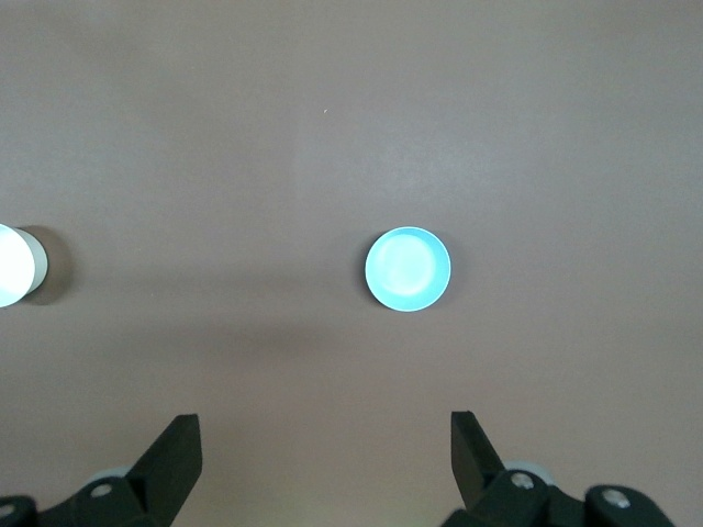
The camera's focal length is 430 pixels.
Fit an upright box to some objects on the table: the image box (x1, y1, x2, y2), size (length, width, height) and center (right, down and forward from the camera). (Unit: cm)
1. light blue cup: [366, 226, 450, 312], [12.1, 11.9, 2.6], [8.3, 0.8, 62.9] cm

